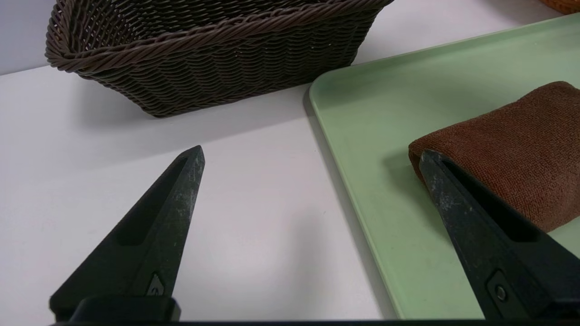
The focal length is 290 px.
In camera coordinates, the folded brown cloth at 512,145 has a depth of seven inches.
The depth gap between the spot at pixel 440,307 and the farther spot at pixel 147,155 is four inches.
The photo places the tray at 408,113 at a depth of eleven inches.
The camera's distance to the spot at pixel 122,80 comes out to ten inches.
Looking through the camera, the spot at pixel 51,217 is about ten inches away.
The 3D distance between the spot at pixel 122,80 and the folded brown cloth at 512,145 comes to twelve inches.
The spot at pixel 110,227 appears at a camera distance of ten inches.
From the camera's viewpoint, the farther of the spot at pixel 183,121 and the spot at pixel 292,201 is the spot at pixel 183,121.
